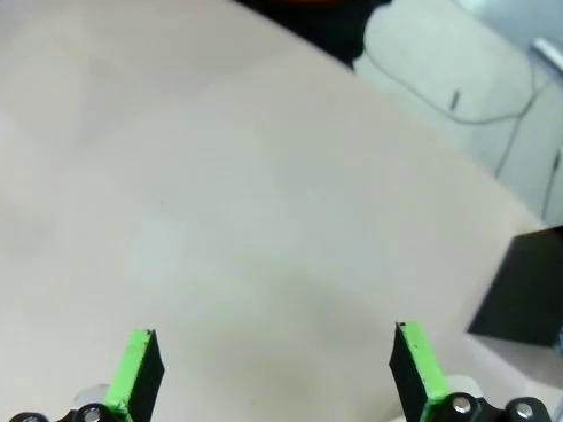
<question>dist pixel 338,157 to pixel 34,305, in inches? Roughly is fine.</question>
<answer>13 inches</answer>
<question>dist pixel 299,62 to pixel 452,179, in inches? Roughly is fine.</question>
<answer>7 inches</answer>
<question>dist pixel 448,361 to pixel 501,57, in inches? Roughly is fine.</question>
<answer>60 inches</answer>
